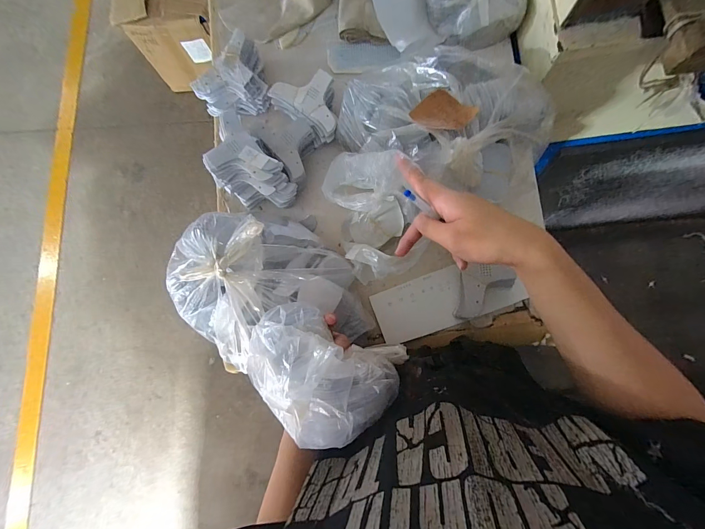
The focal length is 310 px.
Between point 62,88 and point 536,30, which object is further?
point 62,88

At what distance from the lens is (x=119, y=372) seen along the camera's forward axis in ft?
4.960

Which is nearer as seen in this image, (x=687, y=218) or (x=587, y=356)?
(x=587, y=356)

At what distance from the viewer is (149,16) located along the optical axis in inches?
49.32

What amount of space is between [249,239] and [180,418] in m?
1.481

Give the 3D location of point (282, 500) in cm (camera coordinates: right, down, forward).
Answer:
(-8.5, 28.5, 37.5)

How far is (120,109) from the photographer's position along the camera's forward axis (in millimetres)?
1681

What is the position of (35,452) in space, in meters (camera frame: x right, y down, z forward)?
(-1.610, 0.955, 1.584)

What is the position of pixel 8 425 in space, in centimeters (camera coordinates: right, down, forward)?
(-174.5, 81.7, 158.0)

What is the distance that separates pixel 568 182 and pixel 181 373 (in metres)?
1.786

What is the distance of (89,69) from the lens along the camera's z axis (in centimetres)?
172.3

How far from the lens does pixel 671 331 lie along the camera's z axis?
1334mm

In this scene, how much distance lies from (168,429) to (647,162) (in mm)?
2134

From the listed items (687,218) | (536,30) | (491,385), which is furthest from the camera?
(687,218)

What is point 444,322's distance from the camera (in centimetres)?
55.6

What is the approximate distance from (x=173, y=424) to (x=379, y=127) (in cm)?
166.8

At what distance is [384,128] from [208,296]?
1.215 feet

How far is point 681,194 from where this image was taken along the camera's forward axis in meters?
1.101

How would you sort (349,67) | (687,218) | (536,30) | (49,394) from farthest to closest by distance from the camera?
(49,394), (687,218), (349,67), (536,30)

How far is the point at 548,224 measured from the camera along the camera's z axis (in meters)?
1.244

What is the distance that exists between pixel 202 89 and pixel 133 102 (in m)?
1.524

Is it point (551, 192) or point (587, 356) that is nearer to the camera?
point (587, 356)

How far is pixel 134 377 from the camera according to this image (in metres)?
1.508
